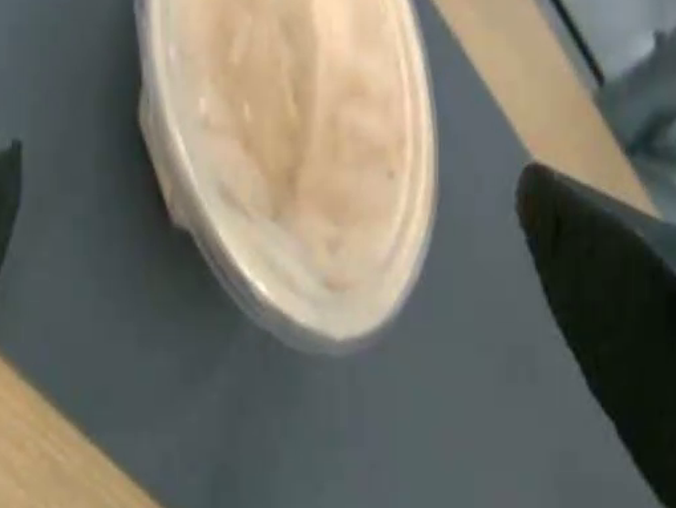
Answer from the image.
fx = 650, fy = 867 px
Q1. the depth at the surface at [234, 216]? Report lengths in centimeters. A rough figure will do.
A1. The camera is 19 centimeters from the surface at [234, 216].

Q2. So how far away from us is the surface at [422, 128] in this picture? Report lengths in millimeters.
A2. 298 millimeters, roughly.

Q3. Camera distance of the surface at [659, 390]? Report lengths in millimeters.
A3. 104 millimeters, roughly.

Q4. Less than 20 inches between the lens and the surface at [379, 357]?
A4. yep

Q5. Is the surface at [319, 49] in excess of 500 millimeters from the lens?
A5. nope

